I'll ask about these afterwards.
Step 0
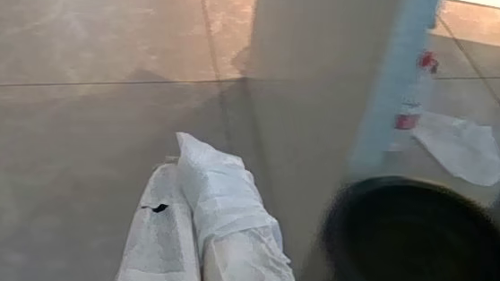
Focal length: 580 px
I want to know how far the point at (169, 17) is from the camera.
155 cm
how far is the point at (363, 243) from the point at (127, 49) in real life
89 cm
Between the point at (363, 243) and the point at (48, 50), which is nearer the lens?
the point at (363, 243)
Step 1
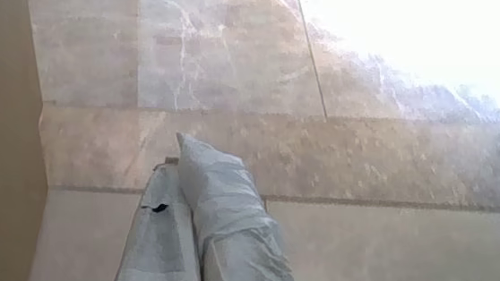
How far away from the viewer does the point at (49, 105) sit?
123 cm
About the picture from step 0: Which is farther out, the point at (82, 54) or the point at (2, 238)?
the point at (82, 54)
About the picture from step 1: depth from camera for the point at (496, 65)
155 cm
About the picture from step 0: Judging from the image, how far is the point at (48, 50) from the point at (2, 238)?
59 cm
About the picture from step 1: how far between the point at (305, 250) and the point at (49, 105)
63 cm
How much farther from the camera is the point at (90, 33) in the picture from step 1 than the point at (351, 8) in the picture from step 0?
74 cm
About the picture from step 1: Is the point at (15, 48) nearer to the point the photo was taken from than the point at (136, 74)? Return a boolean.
true
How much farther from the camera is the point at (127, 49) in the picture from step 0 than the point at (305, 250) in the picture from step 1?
39 cm
